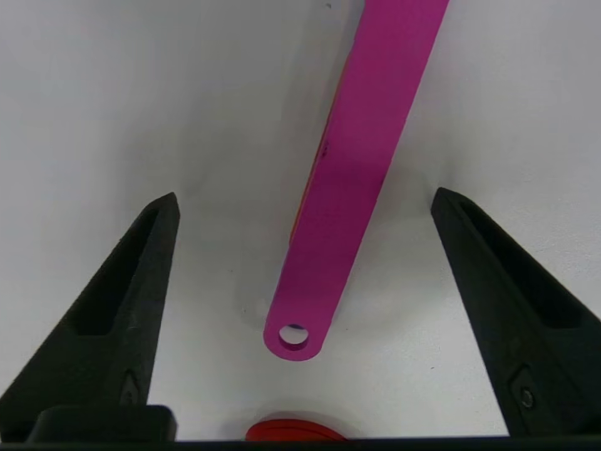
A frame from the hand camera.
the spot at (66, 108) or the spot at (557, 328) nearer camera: the spot at (557, 328)
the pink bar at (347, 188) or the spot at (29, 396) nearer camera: the spot at (29, 396)
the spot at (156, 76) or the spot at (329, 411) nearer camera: the spot at (156, 76)
